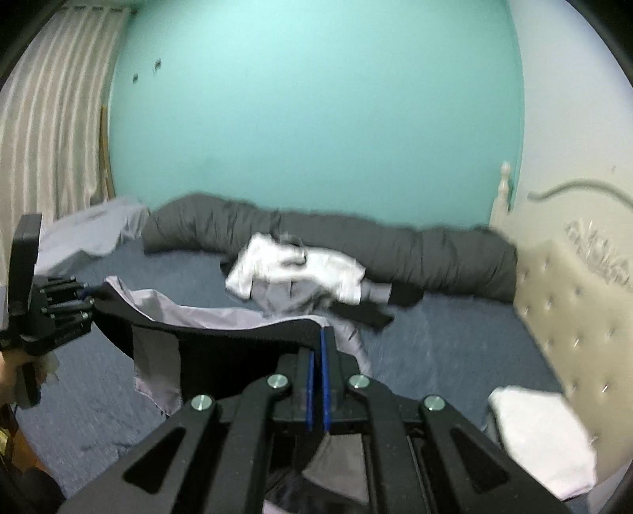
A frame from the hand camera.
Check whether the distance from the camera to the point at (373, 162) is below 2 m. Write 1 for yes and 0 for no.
1

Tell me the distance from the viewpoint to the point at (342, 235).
Around 97.6 cm.

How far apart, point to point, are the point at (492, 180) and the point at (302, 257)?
Around 101.6 cm.

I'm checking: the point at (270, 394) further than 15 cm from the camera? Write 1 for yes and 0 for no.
0

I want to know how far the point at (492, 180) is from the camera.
Around 91.9 cm.

